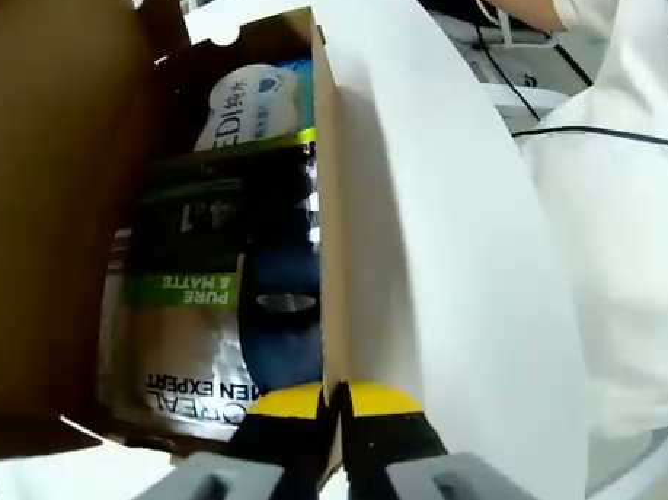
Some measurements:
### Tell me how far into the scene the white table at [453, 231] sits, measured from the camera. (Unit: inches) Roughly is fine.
Approximately 8 inches.

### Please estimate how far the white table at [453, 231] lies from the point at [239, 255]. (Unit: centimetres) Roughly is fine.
14 centimetres or so.

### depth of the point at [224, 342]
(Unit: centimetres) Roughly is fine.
Depth: 13 centimetres.

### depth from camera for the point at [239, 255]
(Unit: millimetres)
Looks like 147 millimetres.

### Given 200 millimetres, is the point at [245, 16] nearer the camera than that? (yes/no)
No.

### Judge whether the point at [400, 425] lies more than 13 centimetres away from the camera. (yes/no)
No.

